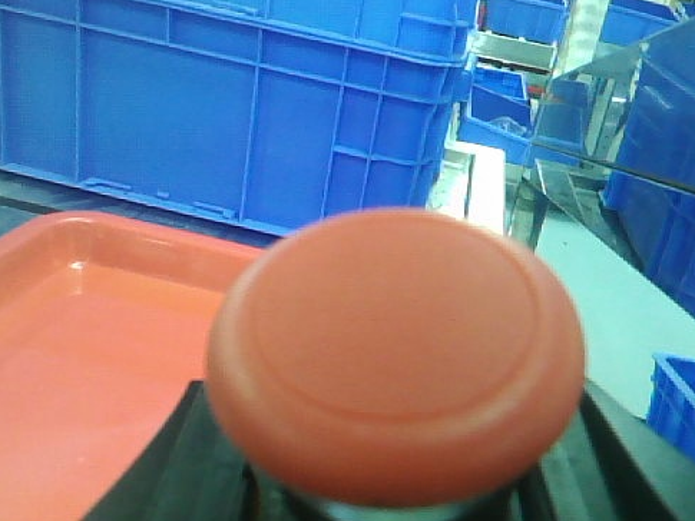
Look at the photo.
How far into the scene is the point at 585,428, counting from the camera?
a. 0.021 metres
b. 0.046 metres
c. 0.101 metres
c
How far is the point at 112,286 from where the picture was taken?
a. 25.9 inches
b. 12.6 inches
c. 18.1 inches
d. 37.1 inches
c
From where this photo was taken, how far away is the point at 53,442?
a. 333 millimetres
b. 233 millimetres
a
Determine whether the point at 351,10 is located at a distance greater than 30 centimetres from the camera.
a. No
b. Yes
b
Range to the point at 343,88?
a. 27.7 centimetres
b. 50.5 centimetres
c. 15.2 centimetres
b
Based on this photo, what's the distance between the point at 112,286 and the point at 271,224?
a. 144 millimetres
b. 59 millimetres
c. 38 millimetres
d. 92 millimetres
a
